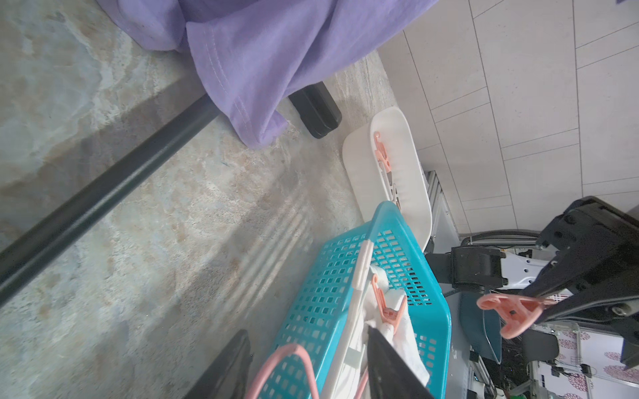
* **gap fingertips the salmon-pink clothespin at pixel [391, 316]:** 21.5 centimetres
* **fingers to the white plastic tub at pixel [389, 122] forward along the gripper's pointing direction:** 38.9 centimetres
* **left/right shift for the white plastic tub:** right by 15.2 centimetres
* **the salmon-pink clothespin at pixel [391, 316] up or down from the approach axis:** down
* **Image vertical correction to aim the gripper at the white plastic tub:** up
